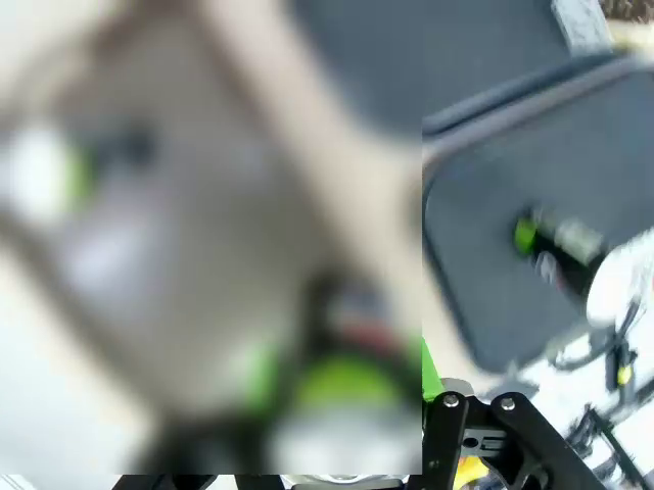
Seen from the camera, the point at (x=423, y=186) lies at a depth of 11.1 in.
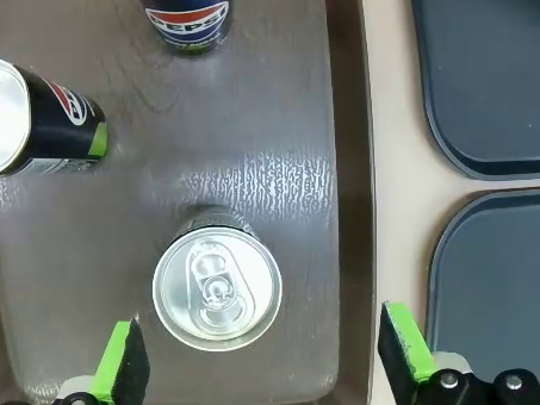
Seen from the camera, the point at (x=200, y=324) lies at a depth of 6.6 in.
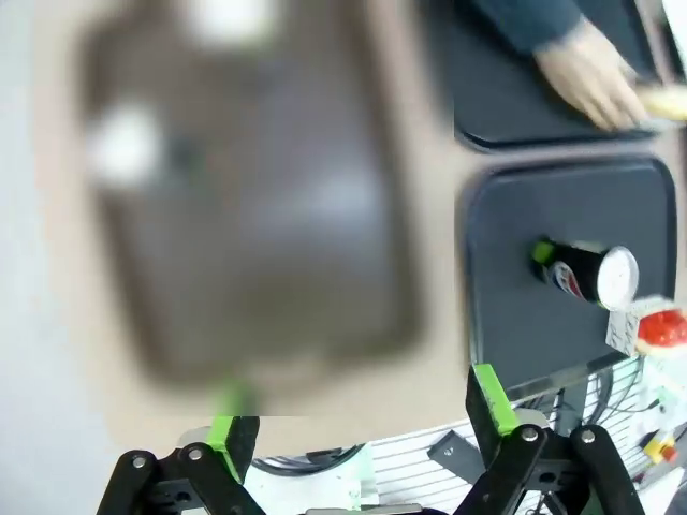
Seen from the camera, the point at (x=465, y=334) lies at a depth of 15.7 in.
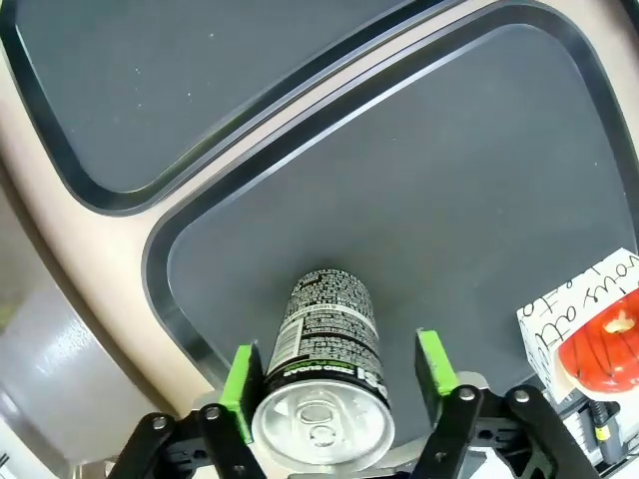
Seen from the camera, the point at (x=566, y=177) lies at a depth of 7.8 in.
